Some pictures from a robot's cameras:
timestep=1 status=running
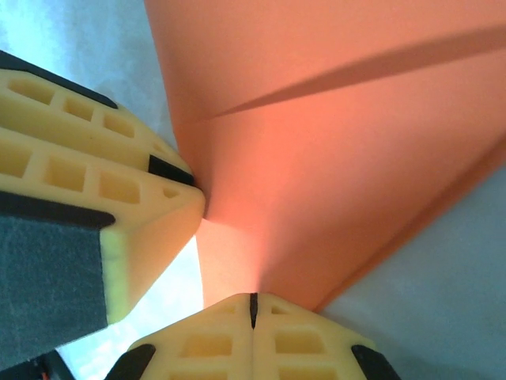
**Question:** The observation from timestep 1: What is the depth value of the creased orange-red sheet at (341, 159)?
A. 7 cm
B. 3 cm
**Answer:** A

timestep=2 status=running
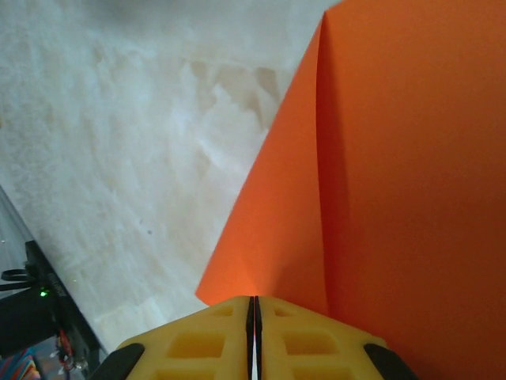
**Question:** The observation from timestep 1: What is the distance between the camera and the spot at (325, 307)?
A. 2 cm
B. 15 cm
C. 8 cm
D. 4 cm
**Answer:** C

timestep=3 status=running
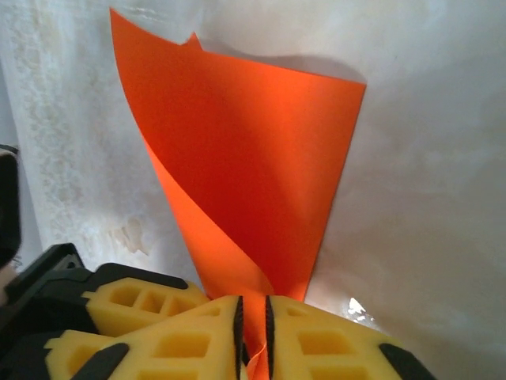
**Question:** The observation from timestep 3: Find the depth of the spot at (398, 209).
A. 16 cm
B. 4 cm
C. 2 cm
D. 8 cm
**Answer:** D

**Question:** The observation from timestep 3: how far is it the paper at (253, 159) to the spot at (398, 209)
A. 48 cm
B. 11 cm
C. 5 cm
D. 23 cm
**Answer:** C

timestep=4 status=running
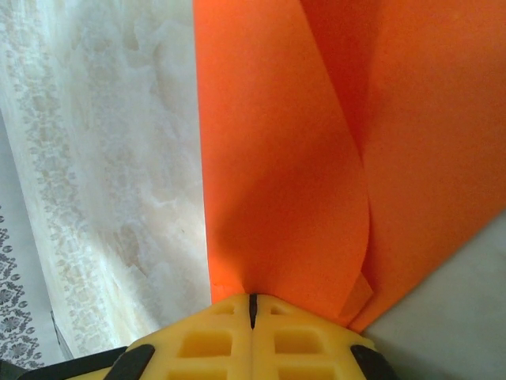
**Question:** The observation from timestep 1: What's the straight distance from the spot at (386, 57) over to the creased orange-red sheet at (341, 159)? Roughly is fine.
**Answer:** 2 cm.

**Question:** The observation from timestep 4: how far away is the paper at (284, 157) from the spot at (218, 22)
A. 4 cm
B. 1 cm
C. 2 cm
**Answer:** A

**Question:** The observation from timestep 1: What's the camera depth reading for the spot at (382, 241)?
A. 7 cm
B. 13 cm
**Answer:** A

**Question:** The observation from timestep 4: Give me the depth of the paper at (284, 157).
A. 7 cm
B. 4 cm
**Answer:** A

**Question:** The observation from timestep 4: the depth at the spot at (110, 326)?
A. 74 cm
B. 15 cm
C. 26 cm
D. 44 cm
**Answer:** C

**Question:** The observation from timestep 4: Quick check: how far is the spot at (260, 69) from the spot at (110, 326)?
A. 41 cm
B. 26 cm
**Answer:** B

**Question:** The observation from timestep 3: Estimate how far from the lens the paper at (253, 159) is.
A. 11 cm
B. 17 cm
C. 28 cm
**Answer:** A

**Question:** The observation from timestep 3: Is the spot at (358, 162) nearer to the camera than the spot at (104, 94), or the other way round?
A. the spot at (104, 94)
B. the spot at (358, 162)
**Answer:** B

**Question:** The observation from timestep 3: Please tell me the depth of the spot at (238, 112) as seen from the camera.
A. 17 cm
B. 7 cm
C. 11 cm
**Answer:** C

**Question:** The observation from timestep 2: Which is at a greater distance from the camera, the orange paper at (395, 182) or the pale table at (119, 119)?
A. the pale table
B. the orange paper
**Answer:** A

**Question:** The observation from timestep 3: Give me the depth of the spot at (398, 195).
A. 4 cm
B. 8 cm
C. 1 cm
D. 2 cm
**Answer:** B

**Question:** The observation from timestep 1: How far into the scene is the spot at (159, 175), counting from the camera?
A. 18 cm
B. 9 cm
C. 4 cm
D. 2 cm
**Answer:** B

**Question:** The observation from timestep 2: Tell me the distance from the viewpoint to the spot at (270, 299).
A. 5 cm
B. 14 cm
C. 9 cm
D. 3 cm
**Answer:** C

